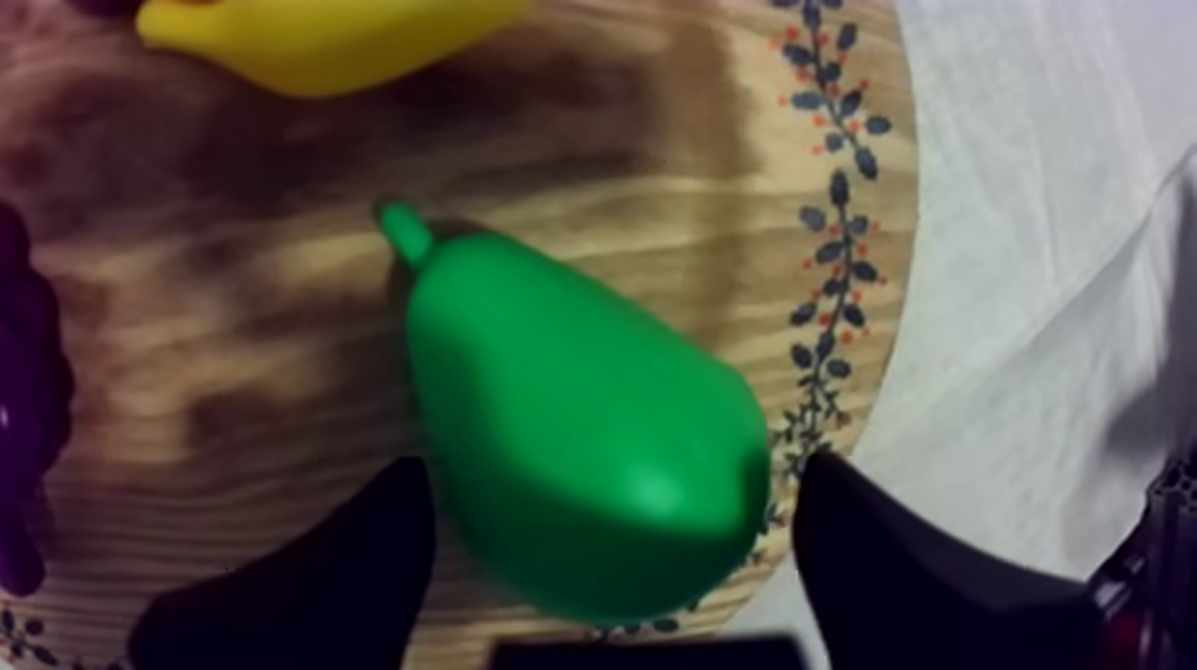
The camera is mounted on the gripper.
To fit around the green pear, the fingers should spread 7.5 cm.
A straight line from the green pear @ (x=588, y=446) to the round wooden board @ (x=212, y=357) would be 9.7 cm long.
